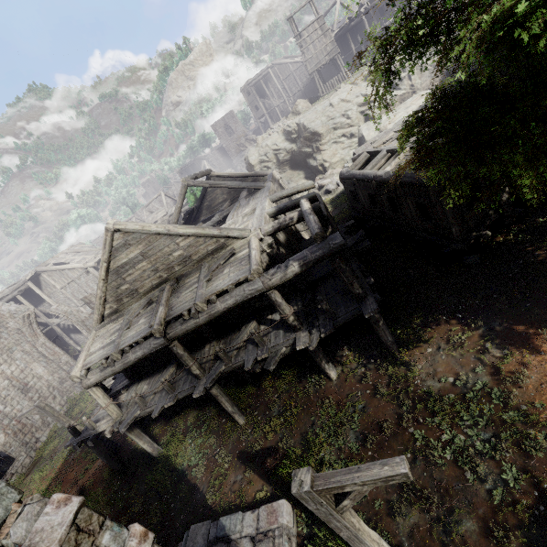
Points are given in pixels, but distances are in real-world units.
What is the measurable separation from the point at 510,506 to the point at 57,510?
8.09 meters

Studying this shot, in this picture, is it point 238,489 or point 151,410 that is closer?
point 238,489

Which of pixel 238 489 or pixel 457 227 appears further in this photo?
pixel 457 227

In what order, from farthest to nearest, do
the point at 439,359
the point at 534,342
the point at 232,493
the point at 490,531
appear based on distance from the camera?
the point at 232,493
the point at 439,359
the point at 534,342
the point at 490,531

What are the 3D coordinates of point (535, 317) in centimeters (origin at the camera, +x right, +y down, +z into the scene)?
(759, 127, 833)

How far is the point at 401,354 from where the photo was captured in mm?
10069

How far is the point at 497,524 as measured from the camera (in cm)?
577

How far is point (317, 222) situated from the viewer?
938cm

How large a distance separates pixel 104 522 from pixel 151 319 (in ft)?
25.3

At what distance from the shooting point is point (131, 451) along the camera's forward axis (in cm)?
1487

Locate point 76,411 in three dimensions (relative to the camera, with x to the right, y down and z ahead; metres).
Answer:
(-15.64, 10.98, 23.36)

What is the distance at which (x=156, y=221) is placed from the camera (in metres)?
51.6

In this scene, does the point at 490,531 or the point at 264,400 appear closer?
the point at 490,531

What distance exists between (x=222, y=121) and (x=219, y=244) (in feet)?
212

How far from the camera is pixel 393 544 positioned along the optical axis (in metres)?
6.49

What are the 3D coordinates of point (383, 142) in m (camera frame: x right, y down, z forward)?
(6.96, -8.30, 18.62)

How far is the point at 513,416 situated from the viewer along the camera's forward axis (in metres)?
6.89

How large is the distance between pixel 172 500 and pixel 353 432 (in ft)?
25.5

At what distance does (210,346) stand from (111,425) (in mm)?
5196

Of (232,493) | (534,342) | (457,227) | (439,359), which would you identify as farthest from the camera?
(457,227)

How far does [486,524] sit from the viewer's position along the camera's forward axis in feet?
19.2

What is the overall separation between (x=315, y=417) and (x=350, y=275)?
5.19 meters

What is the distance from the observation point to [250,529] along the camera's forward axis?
7974 mm
